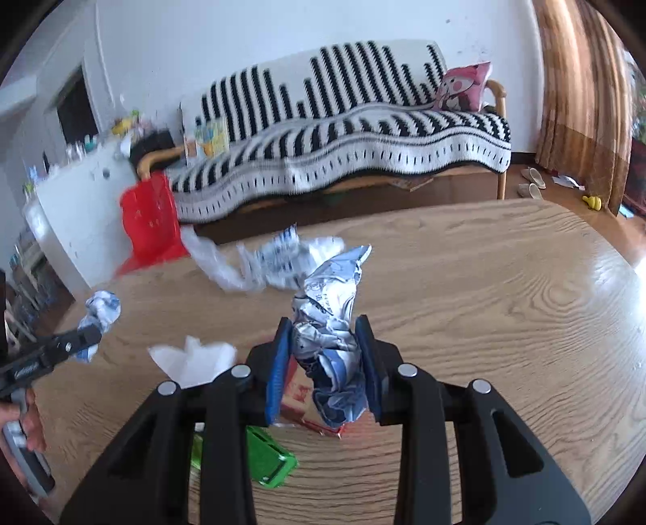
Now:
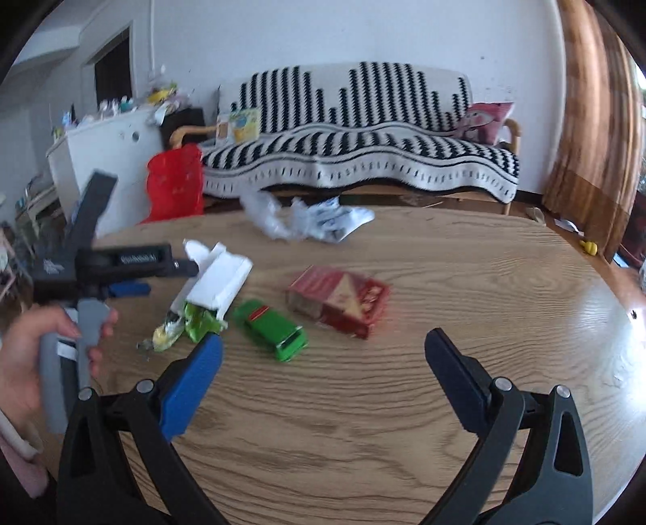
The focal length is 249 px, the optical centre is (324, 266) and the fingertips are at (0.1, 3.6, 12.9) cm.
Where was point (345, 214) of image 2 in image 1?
[303, 254]
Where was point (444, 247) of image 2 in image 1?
[441, 269]
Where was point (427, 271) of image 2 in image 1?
[424, 315]
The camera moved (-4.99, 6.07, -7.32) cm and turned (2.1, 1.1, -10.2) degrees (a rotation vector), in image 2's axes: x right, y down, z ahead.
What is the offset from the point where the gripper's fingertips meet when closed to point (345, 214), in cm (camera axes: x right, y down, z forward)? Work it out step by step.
Same point in image 1: (303, 254)
Lens distortion: small
Corrected for the turn = (303, 254) rotated by (-2.1, -1.1, 10.2) degrees = (300, 259)
Shift in x = 300 - 345 = -45 px
Pixels from centre = 300 - 324 = -24 px
Depth = (focal length * move right - pixels from centre * move ahead) / shift = (249 * (-4.99) - (-24) * (-7.32)) / (-45) = (-1242.51 - 175.68) / (-45) = -1418.19 / (-45) = 31.5 cm
Right of the camera = (x - centre x) * depth / focal length = (345 - 324) * 31.5 / 249 = 2.7 cm
Down from the camera = (y - centre y) * depth / focal length = (214 - 266) * 31.5 / 249 = -6.6 cm
From the fingertips = (right, down, depth) - fingertips = (2.7, -6.6, 31.5) - (0.1, 3.6, 12.9) = (2.6, -10.2, 18.6) cm
Between the fingers? no
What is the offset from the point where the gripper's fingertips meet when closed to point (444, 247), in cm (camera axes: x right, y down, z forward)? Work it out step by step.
Same point in image 1: (441, 269)
Lens distortion: too large to triangulate
Depth by eye: about 32.1 cm
Right of the camera: about 16.9 cm
Down from the camera: about -2.6 cm
From the fingertips = (right, down, depth) - fingertips = (16.9, -2.6, 32.1) - (0.1, 3.6, 12.9) = (16.8, -6.2, 19.2) cm
Between the fingers? no
